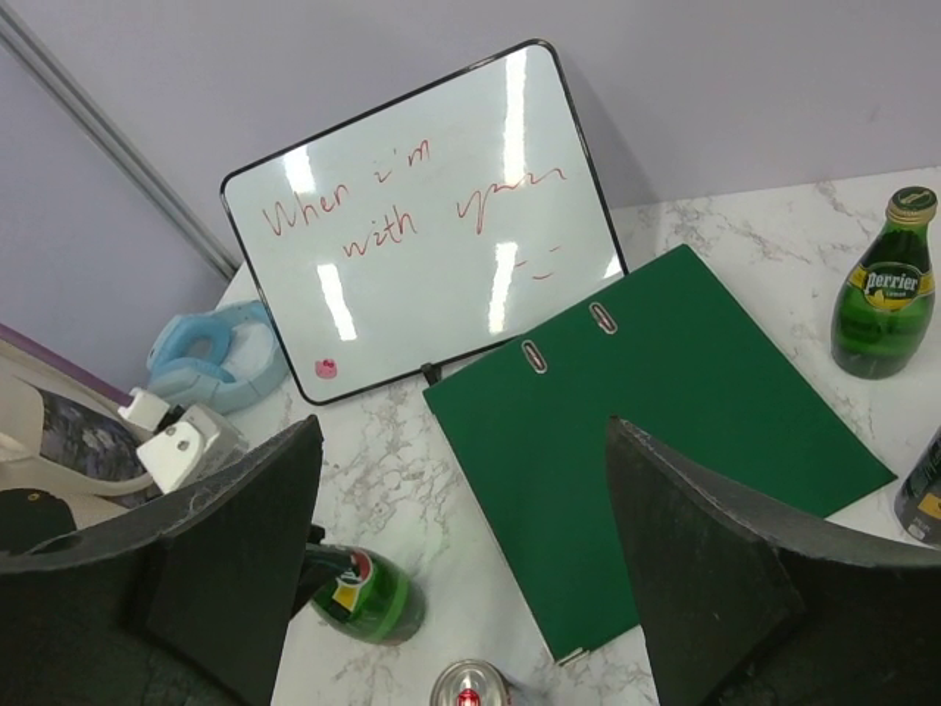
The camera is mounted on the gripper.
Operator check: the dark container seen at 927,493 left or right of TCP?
Right.
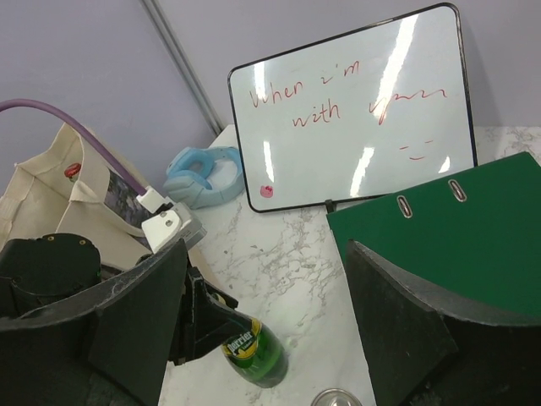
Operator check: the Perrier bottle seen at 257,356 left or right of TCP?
Left.
